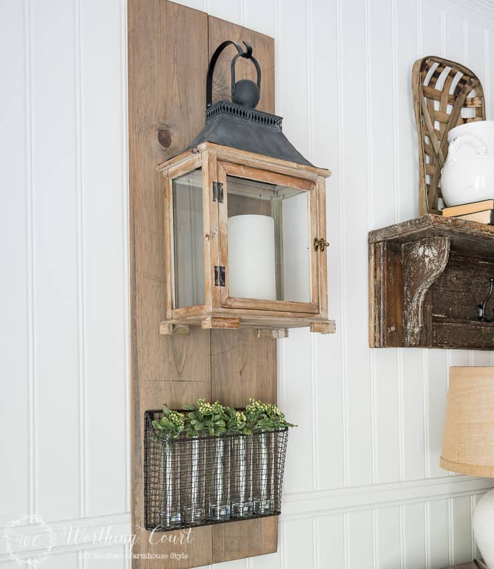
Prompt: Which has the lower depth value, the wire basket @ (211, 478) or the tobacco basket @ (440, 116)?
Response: wire basket

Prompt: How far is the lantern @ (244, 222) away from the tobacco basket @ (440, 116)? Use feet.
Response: 2.5

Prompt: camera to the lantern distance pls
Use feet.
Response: 5.8

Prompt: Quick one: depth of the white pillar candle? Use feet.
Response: 5.8

